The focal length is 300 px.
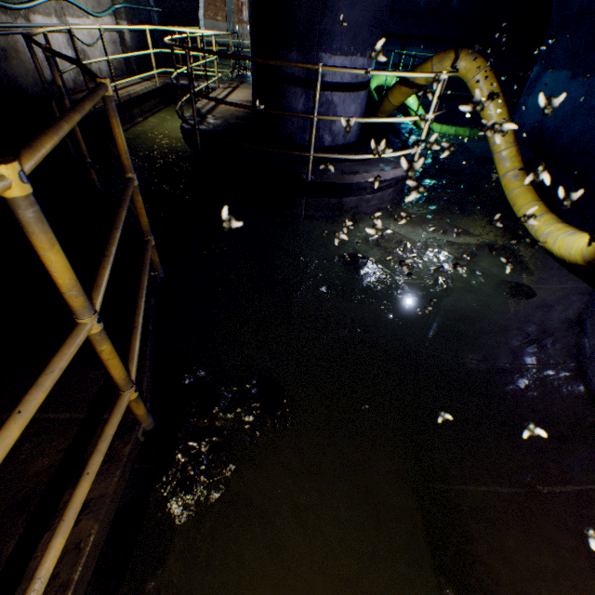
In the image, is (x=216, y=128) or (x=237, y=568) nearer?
(x=237, y=568)

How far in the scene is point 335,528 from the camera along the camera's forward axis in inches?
80.7

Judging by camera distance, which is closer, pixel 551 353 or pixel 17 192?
pixel 17 192

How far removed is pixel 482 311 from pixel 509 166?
3.60m

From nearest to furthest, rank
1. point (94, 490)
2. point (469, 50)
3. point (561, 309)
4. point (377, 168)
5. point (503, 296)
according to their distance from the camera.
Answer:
point (94, 490) < point (561, 309) < point (503, 296) < point (377, 168) < point (469, 50)

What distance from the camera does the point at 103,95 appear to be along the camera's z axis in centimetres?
151

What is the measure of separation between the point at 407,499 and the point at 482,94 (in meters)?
6.54

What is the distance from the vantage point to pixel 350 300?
148 inches

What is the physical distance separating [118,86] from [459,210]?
9.08 metres

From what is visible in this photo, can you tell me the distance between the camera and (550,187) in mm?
6352

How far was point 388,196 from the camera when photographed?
5410 mm

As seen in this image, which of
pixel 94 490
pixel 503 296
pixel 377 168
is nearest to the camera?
pixel 94 490

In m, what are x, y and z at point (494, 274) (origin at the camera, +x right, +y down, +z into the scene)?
(2.80, -0.32, 4.24)

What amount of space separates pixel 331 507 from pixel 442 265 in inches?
132

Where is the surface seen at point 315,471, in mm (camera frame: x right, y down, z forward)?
(140, 1349, 2303)

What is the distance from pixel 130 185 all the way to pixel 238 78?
11679 mm

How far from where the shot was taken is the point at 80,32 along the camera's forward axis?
747 cm

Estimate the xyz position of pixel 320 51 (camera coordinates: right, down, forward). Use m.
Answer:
(0.34, -3.66, 4.43)

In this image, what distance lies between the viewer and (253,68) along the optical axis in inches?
205

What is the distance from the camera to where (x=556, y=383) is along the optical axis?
2.62 metres

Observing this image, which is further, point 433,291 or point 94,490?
point 433,291

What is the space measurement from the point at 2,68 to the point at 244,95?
5.19m

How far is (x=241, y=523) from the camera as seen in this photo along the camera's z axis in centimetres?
203
